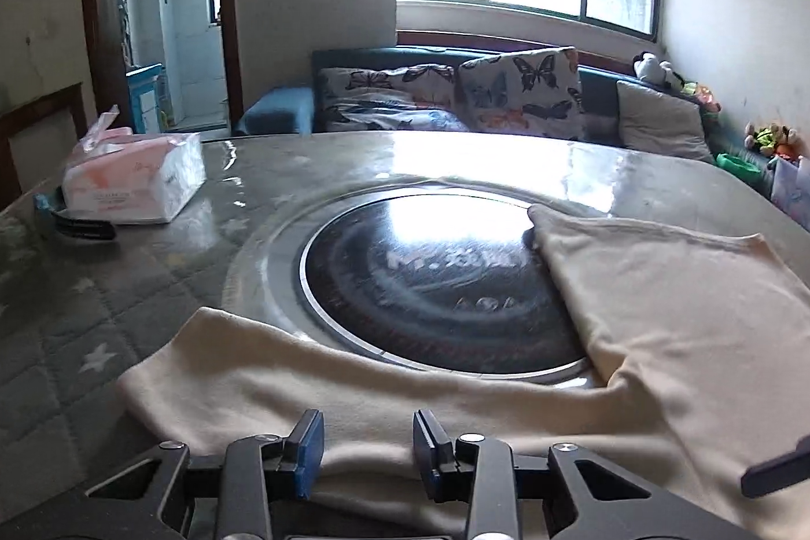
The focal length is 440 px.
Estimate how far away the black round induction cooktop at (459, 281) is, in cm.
26.7
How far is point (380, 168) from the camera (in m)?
0.41
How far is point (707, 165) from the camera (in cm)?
52.1
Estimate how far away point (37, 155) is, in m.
1.84
